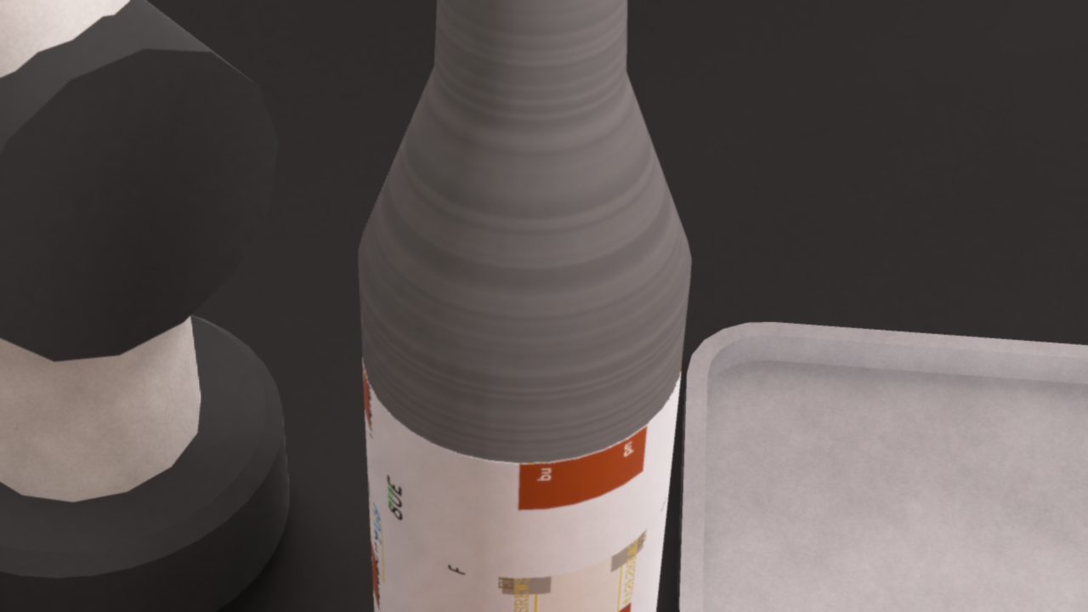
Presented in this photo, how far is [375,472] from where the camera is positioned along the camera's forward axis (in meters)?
0.358

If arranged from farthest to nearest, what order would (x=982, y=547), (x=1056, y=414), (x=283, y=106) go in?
(x=283, y=106) → (x=1056, y=414) → (x=982, y=547)

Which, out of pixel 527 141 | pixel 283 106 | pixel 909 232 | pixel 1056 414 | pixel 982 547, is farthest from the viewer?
pixel 283 106

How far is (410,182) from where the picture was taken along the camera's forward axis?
31.5 cm

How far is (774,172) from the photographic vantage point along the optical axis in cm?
58.8

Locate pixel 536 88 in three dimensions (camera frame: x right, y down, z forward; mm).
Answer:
(-1, -34, 295)

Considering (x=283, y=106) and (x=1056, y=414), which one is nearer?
(x=1056, y=414)

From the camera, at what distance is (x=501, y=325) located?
0.312 meters

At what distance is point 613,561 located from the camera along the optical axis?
356 millimetres

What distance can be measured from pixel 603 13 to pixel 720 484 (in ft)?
0.700

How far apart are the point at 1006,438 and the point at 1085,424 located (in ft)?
0.076

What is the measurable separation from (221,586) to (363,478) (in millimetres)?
56

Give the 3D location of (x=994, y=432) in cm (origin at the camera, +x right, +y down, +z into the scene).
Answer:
(12.0, 3.4, 49.9)

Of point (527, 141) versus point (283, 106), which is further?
point (283, 106)

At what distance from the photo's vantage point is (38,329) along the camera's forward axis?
37.0 cm

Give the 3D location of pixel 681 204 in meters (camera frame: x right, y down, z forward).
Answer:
(0.042, -0.031, 0.574)

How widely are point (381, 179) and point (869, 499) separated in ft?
0.619

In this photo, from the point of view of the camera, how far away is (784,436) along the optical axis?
495mm

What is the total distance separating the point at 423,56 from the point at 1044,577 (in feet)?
0.918

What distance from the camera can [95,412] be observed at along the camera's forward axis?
412 mm

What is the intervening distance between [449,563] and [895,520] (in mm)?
162

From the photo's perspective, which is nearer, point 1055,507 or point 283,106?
point 1055,507

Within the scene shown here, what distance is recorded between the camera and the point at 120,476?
0.427 m
